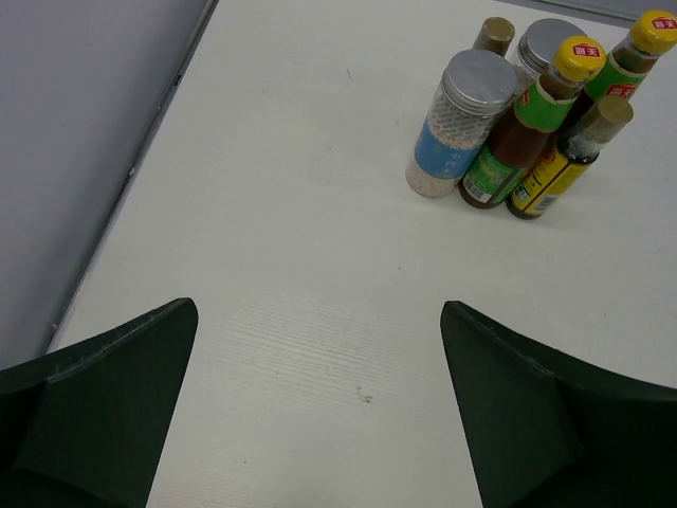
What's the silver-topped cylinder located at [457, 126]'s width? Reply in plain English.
Approximately 5.3 cm.
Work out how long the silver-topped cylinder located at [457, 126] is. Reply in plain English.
My estimate is 15.0 cm.
